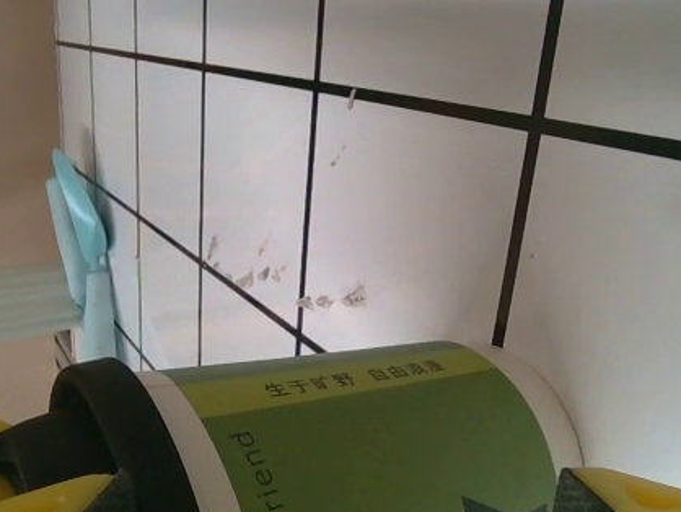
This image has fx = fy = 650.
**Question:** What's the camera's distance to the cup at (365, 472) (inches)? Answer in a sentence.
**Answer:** The cup at (365, 472) is at a depth of 4.6 inches.

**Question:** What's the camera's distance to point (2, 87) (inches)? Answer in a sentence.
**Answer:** Point (2, 87) is at a depth of 23.5 inches.

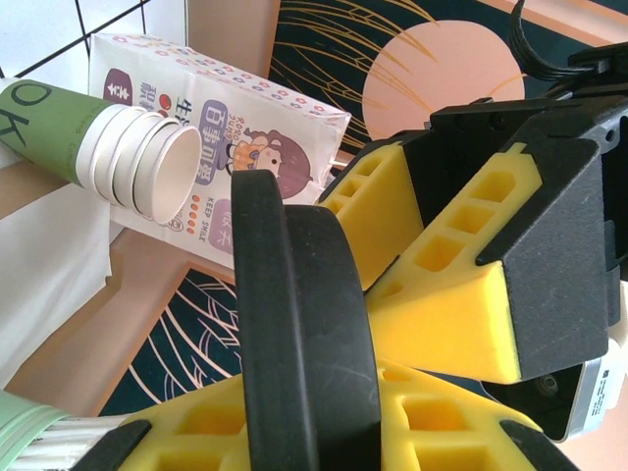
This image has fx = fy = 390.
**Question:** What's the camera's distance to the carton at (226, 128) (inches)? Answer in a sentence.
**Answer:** The carton at (226, 128) is at a depth of 15.8 inches.

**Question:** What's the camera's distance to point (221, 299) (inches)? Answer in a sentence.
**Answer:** Point (221, 299) is at a depth of 24.5 inches.

